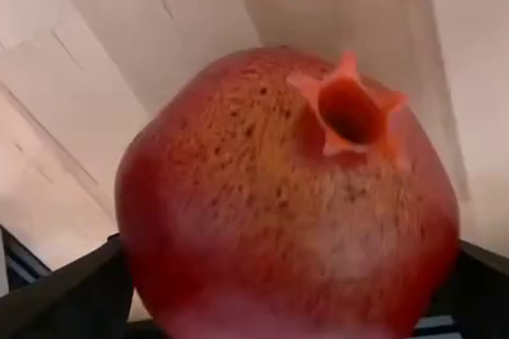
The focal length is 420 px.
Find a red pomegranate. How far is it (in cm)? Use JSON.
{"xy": [287, 216], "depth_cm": 7.2}
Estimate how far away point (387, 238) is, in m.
0.07
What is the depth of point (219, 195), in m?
0.07
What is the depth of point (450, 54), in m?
0.11
